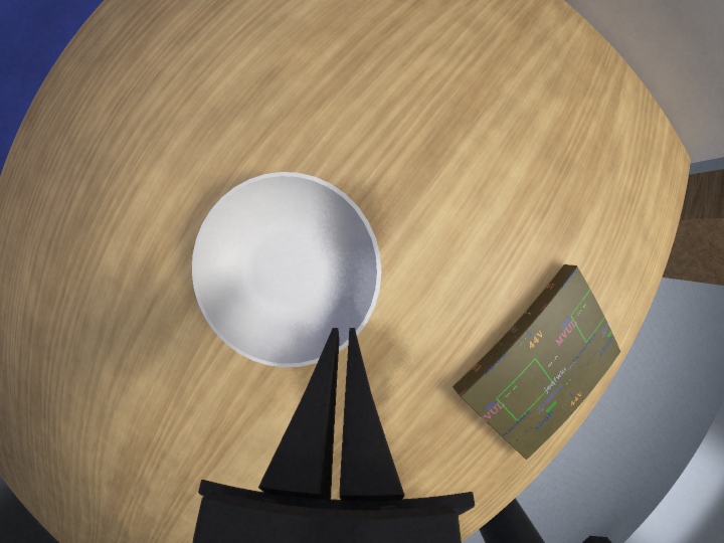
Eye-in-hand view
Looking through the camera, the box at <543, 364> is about 0.23 meters away.
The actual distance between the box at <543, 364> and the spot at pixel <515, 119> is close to 0.23 meters.
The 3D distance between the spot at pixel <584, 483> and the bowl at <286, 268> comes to 2.21 meters.
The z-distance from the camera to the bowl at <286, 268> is 0.23 meters.
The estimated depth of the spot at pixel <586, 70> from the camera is 0.23 meters.
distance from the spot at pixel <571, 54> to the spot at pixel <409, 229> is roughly 0.31 meters
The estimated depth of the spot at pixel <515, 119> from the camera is 0.23 meters.
